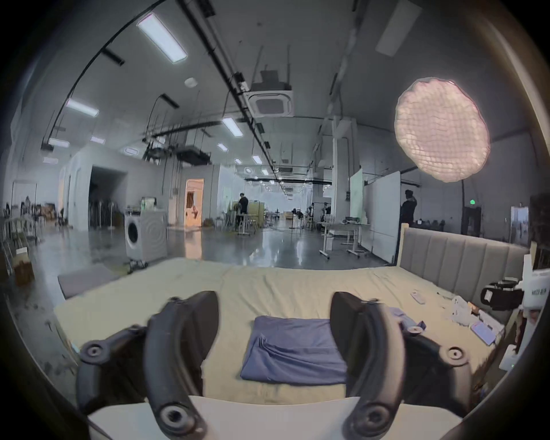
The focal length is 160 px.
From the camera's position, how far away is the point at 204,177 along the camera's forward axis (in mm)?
7168

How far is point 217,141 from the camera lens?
24.170ft

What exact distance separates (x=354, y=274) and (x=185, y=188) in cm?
819.6

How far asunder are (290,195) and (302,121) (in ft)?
11.785

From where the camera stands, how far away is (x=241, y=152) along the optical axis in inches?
309.89

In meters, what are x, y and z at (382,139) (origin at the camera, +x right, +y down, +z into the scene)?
(5.244, -3.955, 6.197)

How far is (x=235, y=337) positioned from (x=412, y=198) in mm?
4975

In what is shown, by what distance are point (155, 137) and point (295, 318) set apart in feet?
24.708

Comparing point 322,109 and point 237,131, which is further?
point 322,109

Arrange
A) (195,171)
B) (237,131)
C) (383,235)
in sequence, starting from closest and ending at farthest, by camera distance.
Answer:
(383,235) < (237,131) < (195,171)

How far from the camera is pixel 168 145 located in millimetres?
5925

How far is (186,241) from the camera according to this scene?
13.428 feet

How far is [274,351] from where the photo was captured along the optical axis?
0.393 meters

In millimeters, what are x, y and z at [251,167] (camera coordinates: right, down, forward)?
(-1238, -2780, 8217)

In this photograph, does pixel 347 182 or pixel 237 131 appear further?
pixel 347 182

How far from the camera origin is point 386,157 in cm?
669.1

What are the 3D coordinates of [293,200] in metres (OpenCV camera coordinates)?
(0.874, -1.005, 7.881)

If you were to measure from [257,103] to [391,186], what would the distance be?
129.77 inches

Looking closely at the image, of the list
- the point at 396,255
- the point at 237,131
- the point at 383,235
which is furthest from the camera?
the point at 237,131

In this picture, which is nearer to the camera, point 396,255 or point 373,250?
point 396,255

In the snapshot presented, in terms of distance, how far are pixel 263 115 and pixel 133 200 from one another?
6169mm

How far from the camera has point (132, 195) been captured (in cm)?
508.2

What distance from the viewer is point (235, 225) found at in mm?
6480
